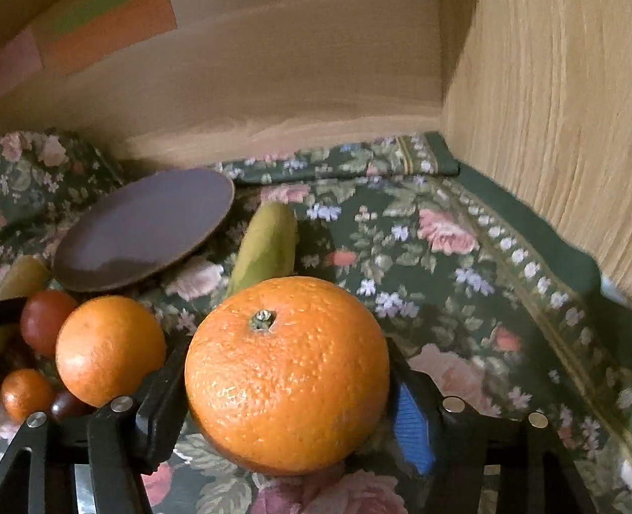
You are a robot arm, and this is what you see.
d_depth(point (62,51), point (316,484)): 16 centimeters
